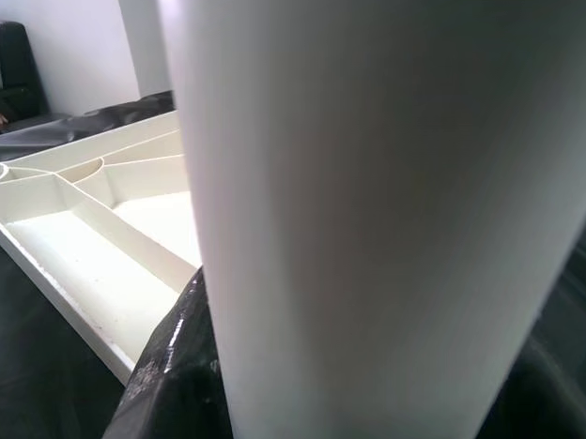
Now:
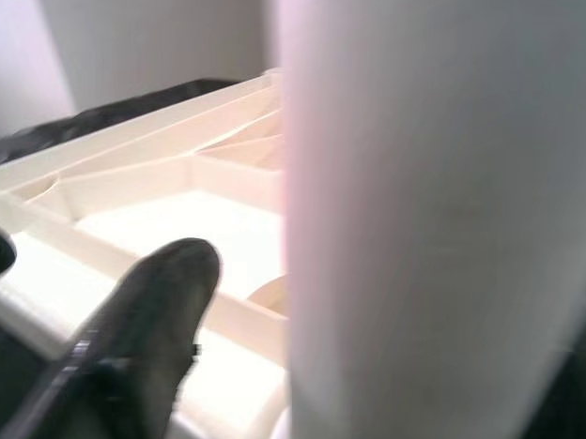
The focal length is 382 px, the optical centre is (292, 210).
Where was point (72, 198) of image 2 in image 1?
[115, 182]
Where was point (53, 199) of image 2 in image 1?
[98, 182]
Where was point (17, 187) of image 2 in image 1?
[68, 168]
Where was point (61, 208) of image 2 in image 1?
[104, 191]
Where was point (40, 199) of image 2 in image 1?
[86, 181]
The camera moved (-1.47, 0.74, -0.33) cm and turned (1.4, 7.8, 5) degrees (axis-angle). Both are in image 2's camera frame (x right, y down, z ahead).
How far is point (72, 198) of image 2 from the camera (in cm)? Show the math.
Same point in image 1: (115, 182)
Lens distortion: small
Without the rotation = (115, 182) rotated by (-1.4, -7.8, -5) degrees = (46, 209)
Disparity in x = 46 - 72 = -26 px
Pixels from centre = 46 - 292 = -246 px
Depth = (focal length × move right - pixels from centre × move ahead) / disparity = (382 × (-1.47) - (-246) × (-0.33)) / (-26) = (-561.54 - 81.18) / (-26) = -642.72 / (-26) = 24.7 cm
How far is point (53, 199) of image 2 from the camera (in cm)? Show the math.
Same point in image 1: (98, 182)
Lens distortion: small
Without the rotation = (98, 182) rotated by (-1.4, -7.8, -5) degrees = (26, 210)
Disparity in x = 26 - 53 = -27 px
Pixels from centre = 26 - 292 = -266 px
Depth = (focal length × move right - pixels from centre × move ahead) / disparity = (382 × (-1.47) - (-266) × (-0.33)) / (-27) = (-561.54 - 87.78) / (-27) = -649.32 / (-27) = 24.0 cm
